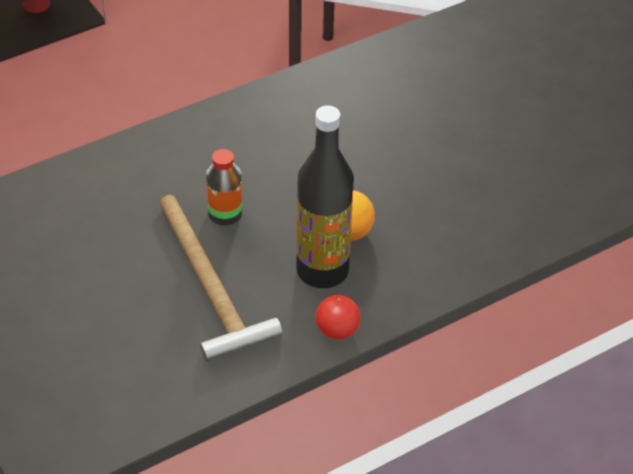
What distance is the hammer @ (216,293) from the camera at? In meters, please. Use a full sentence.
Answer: The hammer @ (216,293) has a depth from the camera of 1.97 m.
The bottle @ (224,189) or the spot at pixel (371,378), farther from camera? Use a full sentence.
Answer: As for the bottle @ (224,189) and the spot at pixel (371,378), the farther away is the spot at pixel (371,378).
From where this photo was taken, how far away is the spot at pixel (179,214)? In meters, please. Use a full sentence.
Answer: The estimated depth of the spot at pixel (179,214) from the camera is 2.07 m.
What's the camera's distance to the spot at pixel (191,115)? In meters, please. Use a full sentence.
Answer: The distance between the lens and the spot at pixel (191,115) is 2.25 m.
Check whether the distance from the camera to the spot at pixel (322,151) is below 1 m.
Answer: no
